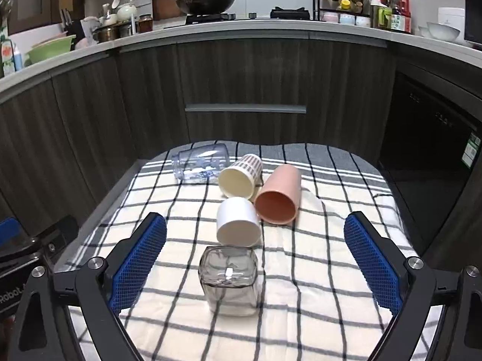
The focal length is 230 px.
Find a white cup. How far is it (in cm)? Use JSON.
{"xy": [238, 222], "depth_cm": 32.6}
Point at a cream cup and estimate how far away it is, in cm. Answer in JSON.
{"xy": [240, 175], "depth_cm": 43.2}
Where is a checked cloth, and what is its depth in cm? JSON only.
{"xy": [289, 324], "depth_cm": 23.6}
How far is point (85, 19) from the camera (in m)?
1.10
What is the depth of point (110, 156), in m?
1.07
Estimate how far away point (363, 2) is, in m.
1.06
